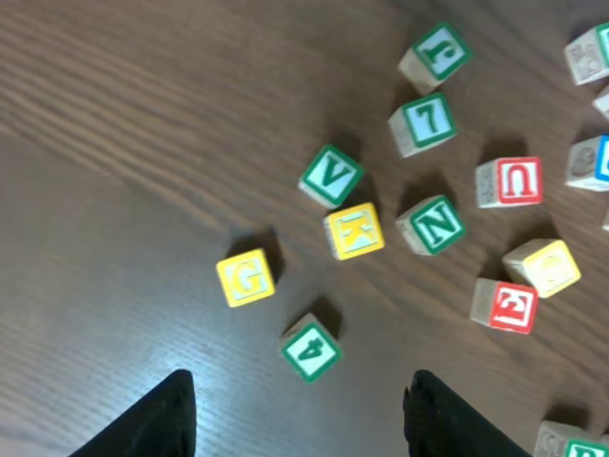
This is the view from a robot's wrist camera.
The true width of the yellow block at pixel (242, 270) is 0.031 metres.
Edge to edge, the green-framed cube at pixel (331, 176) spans 0.031 metres.
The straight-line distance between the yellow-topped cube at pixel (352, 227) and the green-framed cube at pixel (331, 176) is 0.035 metres.
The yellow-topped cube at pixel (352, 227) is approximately 0.032 metres in width.
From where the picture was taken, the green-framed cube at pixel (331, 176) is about 0.276 metres away.
